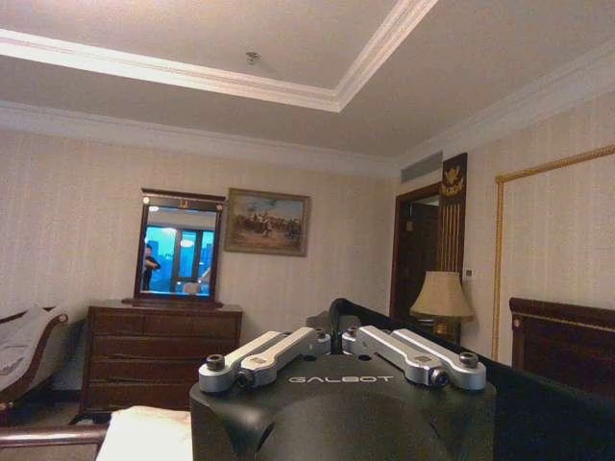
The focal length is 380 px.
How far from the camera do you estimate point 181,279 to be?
339.7 centimetres

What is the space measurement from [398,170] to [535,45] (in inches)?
82.64

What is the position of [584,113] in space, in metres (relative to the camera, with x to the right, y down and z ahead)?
(1.462, -0.646, 1.983)

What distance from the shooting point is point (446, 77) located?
228.4cm

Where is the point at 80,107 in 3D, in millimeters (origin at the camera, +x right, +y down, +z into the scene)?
(-1888, -1067, 3113)

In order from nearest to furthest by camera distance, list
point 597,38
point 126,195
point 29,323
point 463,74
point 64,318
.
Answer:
point 597,38 → point 463,74 → point 64,318 → point 29,323 → point 126,195

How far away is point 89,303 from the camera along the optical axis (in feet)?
9.466

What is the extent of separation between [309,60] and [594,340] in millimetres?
2198

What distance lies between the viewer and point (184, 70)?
8.382 ft

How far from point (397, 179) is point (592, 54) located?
216.0 centimetres

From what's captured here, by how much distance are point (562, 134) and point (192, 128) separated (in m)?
2.843

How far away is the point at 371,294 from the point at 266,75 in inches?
91.13

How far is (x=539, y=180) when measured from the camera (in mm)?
2222

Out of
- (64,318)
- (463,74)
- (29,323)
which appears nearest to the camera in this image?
(463,74)

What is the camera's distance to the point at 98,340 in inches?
110.46

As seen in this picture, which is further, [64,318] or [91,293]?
[91,293]

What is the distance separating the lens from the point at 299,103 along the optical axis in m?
2.784

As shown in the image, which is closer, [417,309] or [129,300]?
[417,309]

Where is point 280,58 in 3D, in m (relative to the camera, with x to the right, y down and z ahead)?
(-0.179, -1.129, 2.395)

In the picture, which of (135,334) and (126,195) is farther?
(126,195)

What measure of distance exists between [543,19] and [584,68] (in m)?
0.479

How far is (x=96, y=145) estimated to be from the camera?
129.95 inches

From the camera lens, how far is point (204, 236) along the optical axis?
11.371ft
